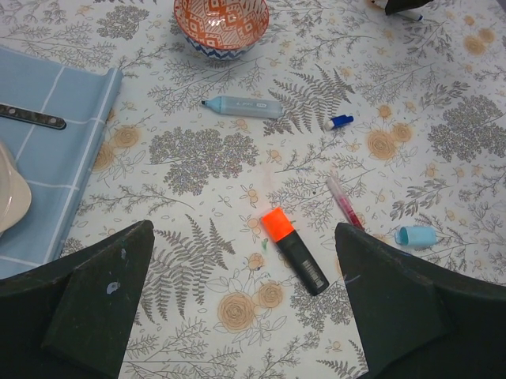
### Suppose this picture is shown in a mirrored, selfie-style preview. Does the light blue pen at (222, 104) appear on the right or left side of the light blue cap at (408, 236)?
right

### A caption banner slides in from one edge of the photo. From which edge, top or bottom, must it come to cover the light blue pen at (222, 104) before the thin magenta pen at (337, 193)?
top

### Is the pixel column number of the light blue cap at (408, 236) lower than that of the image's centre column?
no

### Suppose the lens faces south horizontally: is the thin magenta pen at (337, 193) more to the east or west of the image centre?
west

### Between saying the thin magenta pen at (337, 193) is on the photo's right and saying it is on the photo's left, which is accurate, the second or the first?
the first

